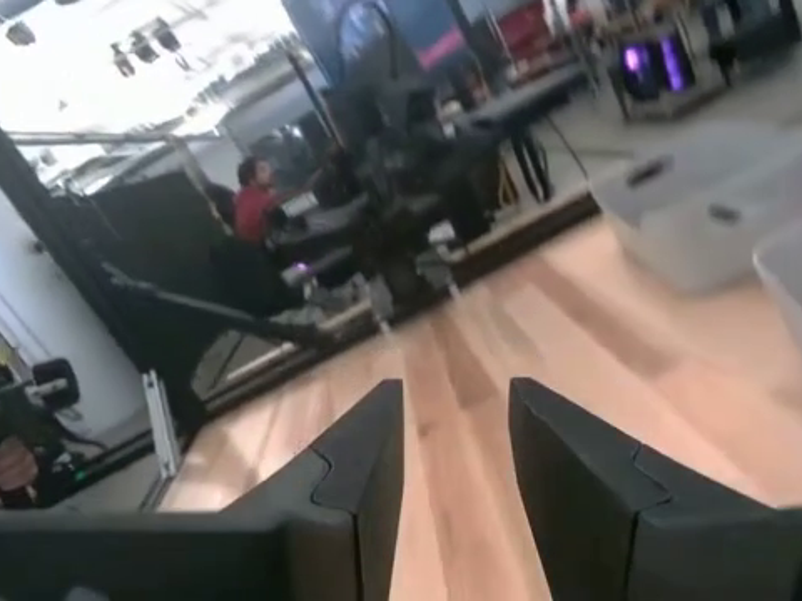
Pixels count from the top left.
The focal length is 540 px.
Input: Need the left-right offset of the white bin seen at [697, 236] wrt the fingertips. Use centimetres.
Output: right 21.7 cm
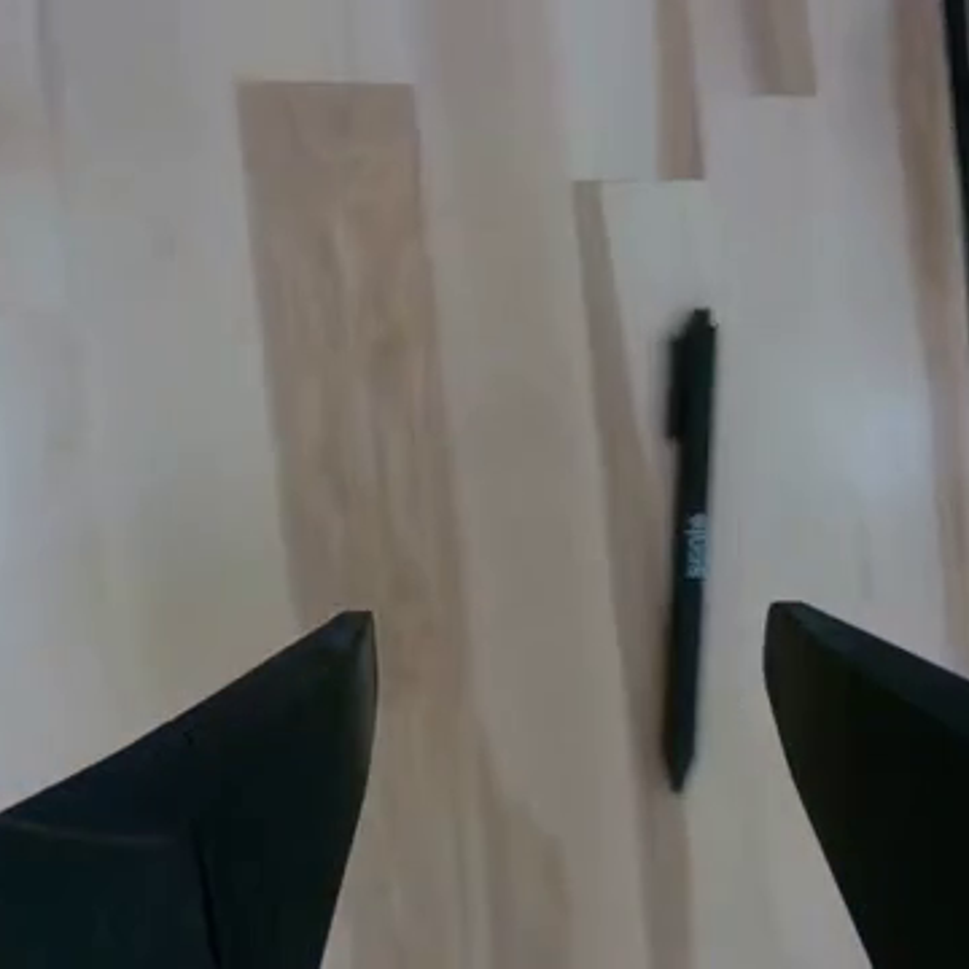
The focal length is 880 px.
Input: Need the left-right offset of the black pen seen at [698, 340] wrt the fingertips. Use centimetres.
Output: right 5.0 cm
